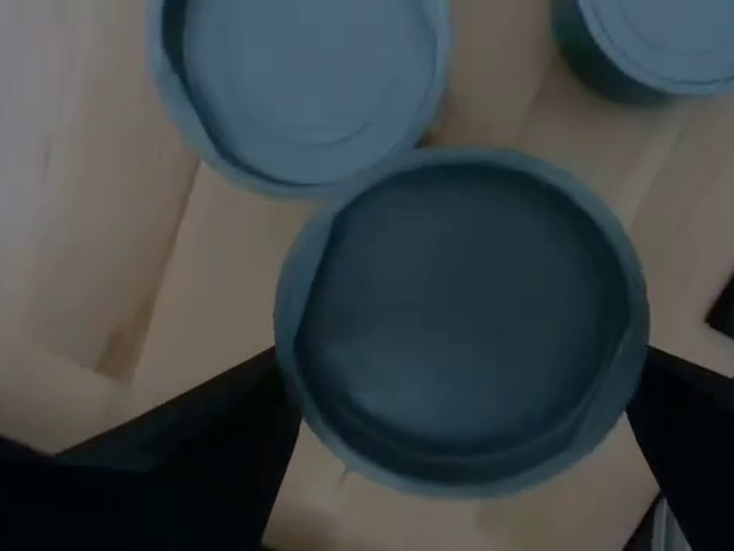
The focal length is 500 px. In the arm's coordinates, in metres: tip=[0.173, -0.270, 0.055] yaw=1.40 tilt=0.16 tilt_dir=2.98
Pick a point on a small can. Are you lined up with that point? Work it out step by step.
Small can: at (461, 314)
Going straight down, the gripper lands at: (471, 366)
Offset right in the image ≈ -0.004 m
Offset up in the image ≈ 0.016 m
Image right, in the arm's axes = (cos(yaw), sin(yaw)) = (cos(1.40), sin(1.40)) = (0.170, 0.985)
Image up, in the arm's axes = (-sin(yaw), cos(yaw)) = (-0.985, 0.170)
Move = offset right × image right + offset up × image up = -0.004 × (0.170, 0.985) + 0.016 × (-0.985, 0.170) = (-0.016, -0.001) m
Target = tip + move = (0.173, -0.270) + (-0.016, -0.001) = (0.157, -0.271) m
Distance to move = √((-0.016)² + (-0.001)²) = 0.016 m
Lined up (within 0.02 m)? 0.016 < 0.02, so yes
